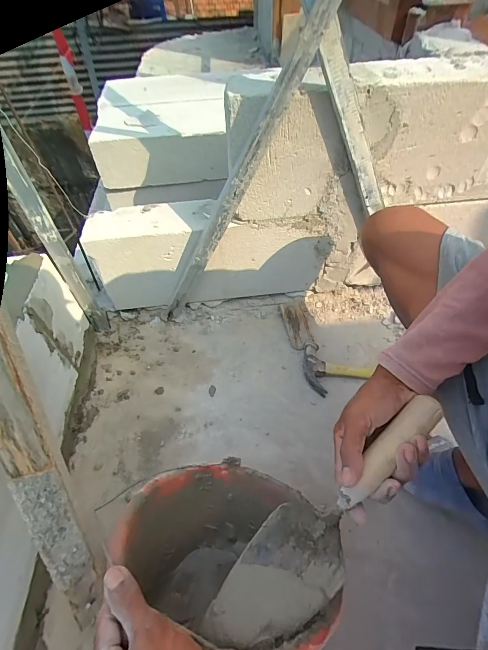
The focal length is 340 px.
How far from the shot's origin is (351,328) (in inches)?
29.68

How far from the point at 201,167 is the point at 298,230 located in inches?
9.63

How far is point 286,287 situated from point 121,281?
350mm

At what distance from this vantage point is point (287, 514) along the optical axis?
1.204 ft

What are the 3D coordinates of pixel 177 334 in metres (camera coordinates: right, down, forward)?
(-0.149, 0.021, 0.762)

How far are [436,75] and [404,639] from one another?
762 millimetres

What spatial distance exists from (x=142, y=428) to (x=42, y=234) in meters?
0.377

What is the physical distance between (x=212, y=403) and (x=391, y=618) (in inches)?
16.22

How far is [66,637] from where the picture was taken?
0.452 m

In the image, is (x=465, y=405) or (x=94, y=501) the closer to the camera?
(x=465, y=405)

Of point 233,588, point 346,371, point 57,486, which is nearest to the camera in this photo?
point 233,588

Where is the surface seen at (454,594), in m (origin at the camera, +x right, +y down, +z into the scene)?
(0.292, 0.375, 0.472)

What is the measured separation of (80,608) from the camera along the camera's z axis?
17.01 inches

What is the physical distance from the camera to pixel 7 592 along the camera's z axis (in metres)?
0.412

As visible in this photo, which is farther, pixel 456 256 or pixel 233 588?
pixel 456 256

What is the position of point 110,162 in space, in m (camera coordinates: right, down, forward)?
(-0.262, -0.320, 0.668)

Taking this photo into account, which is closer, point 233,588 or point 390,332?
point 233,588

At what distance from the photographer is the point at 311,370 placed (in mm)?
669

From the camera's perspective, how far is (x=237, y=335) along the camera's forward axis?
757 millimetres

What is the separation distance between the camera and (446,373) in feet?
1.197

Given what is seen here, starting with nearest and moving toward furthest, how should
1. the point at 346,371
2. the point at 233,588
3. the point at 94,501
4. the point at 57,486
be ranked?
the point at 233,588
the point at 57,486
the point at 94,501
the point at 346,371

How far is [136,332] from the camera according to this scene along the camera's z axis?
765mm

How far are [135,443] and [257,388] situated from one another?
9.72 inches
